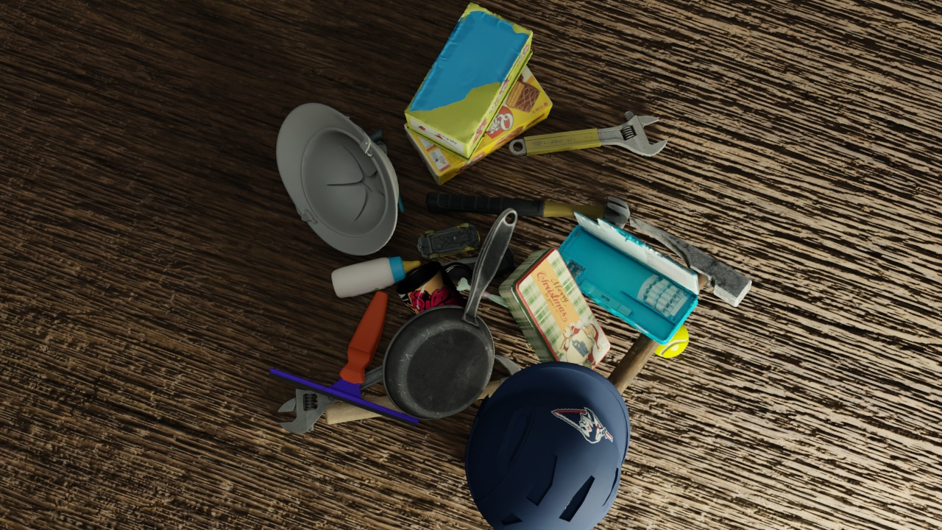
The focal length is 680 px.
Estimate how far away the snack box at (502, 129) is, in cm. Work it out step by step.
Edges: (420, 157), (539, 84)
Real span parallel to the image plane ≈ 23.7 cm
Span in the image = sqrt((539 - 420)^2 + (157 - 84)^2) = 140 px
Depth = focal length * real span / span in the image = 680 * 23.7 / 140 = 115.1 cm
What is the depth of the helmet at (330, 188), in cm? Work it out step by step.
Edges: (282, 124), (393, 234)
Real span parallel to the image plane ≈ 25.6 cm
Span in the image = sqrt((393 - 282)^2 + (234 - 124)^2) = 156 px
Depth = focal length * real span / span in the image = 680 * 25.6 / 156 = 111.6 cm
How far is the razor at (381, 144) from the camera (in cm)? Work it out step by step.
Edges: (376, 132), (399, 212)
Real span parallel to the image plane ≈ 14.3 cm
Span in the image = sqrt((399 - 376)^2 + (212 - 132)^2) = 83 px
Depth = focal length * real span / span in the image = 680 * 14.3 / 83 = 117.2 cm
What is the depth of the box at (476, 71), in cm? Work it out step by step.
Edges: (506, 20), (434, 143)
Real span parallel to the image plane ≈ 22.9 cm
Span in the image = sqrt((506 - 434)^2 + (143 - 20)^2) = 143 px
Depth = focal length * real span / span in the image = 680 * 22.9 / 143 = 108.9 cm
